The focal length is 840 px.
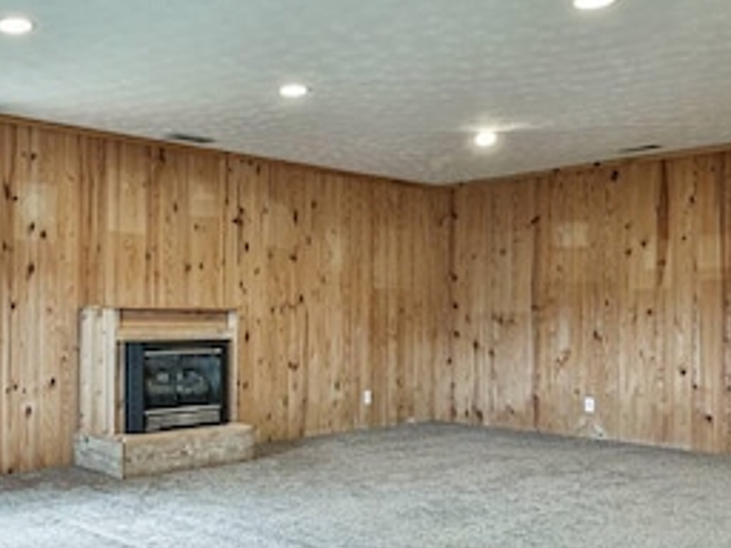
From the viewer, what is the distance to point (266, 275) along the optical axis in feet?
22.9

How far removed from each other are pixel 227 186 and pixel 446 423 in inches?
132

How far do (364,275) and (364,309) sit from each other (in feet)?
1.03

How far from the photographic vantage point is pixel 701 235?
7.42m

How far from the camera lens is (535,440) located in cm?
759

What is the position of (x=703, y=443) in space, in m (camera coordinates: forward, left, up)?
(7.34, -2.50, -1.35)

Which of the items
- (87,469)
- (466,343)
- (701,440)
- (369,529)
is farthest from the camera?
(466,343)

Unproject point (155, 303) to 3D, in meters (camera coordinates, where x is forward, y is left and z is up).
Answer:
(6.07, 1.57, -0.22)

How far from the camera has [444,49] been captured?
4.31m

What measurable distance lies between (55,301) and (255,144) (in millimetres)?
1964

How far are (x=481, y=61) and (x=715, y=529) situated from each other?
8.53 ft

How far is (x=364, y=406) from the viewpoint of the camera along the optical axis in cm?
789

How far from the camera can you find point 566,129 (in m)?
6.33

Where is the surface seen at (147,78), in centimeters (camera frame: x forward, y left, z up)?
(442, 118, 105)

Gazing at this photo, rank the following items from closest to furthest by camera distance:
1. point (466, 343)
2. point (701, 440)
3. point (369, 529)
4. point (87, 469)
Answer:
point (369, 529) → point (87, 469) → point (701, 440) → point (466, 343)

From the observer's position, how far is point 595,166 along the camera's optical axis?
26.0ft

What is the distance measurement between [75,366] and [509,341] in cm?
436

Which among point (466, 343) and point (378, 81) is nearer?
point (378, 81)

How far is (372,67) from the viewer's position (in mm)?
4527

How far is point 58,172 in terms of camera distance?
213 inches

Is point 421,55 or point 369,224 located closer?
point 421,55

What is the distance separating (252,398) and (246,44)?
3.51 m

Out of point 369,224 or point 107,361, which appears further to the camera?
point 369,224
